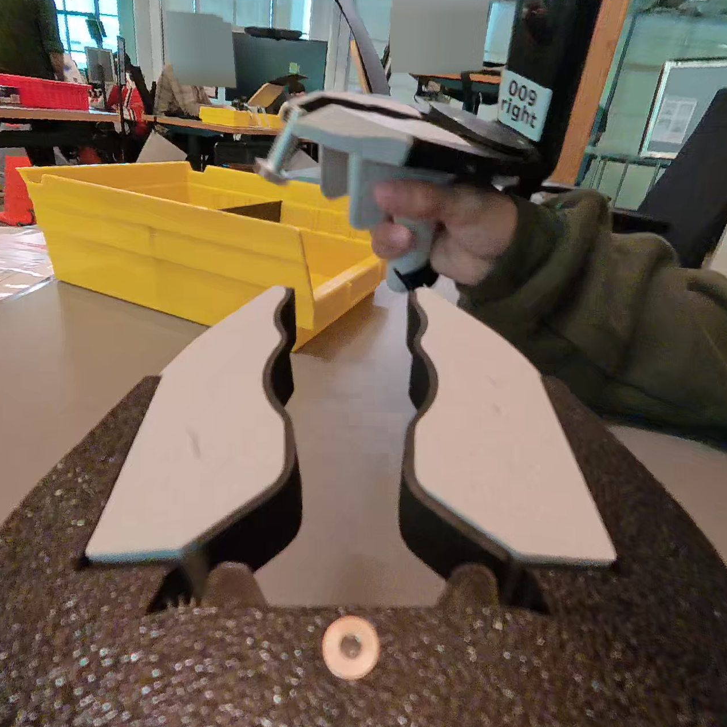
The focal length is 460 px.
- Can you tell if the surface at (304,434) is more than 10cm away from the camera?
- yep
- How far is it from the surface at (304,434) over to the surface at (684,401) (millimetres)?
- about 245mm
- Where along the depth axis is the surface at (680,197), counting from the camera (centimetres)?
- about 113.2cm
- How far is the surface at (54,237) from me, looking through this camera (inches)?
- about 16.0in
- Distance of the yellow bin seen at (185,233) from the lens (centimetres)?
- about 34.5cm
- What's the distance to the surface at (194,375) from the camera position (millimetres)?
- about 93mm
